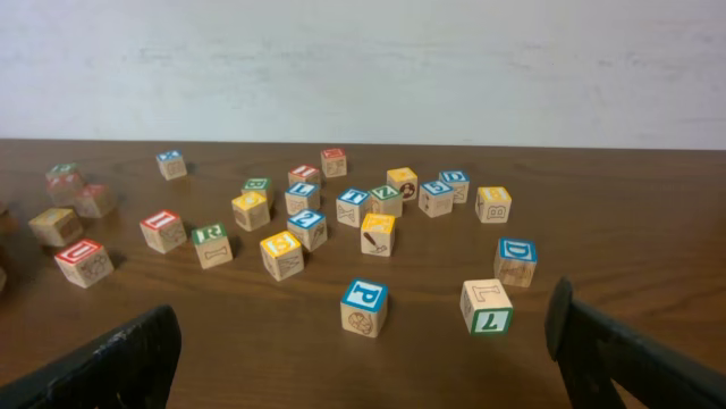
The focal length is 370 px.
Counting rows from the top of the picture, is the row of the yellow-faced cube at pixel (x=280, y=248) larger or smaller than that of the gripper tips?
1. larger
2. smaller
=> 2.
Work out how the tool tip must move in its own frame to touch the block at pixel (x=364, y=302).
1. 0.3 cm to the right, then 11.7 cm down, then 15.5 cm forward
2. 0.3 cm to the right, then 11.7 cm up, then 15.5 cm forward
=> 1.
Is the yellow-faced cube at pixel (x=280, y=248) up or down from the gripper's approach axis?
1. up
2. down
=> 2.
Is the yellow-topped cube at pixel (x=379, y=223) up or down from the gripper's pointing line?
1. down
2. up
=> 1.
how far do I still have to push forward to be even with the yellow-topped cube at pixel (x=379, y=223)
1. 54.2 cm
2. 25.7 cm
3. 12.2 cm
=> 2.
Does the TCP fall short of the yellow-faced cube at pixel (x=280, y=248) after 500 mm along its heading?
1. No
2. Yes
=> 1.
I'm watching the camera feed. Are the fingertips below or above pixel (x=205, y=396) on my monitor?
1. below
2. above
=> 2.
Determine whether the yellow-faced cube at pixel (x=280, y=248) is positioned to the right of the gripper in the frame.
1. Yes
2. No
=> 2.
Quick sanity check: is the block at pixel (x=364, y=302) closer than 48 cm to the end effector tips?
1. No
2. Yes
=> 2.
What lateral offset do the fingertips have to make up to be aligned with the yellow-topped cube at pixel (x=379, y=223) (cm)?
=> 1.8 cm to the right
